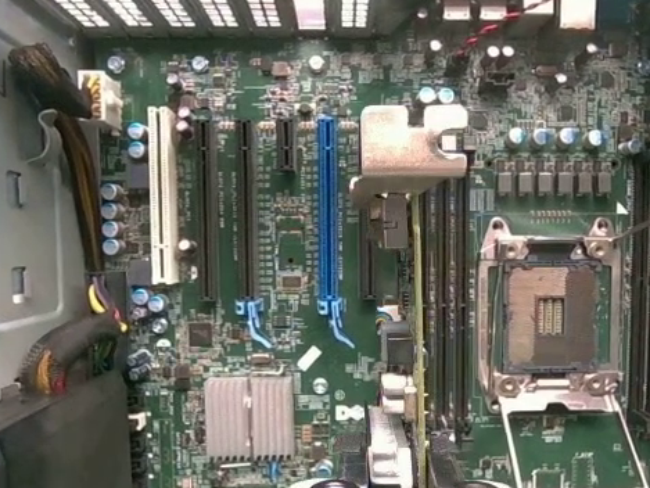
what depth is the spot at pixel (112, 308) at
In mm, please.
I'd estimate 237 millimeters.

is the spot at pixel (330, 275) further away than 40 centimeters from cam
no

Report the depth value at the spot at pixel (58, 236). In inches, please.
Around 10.2 inches.

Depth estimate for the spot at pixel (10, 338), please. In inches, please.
It's 8.6 inches away.

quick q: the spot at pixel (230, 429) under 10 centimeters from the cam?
no

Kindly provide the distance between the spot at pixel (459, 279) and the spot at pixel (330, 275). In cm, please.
It's about 6.6 centimeters.

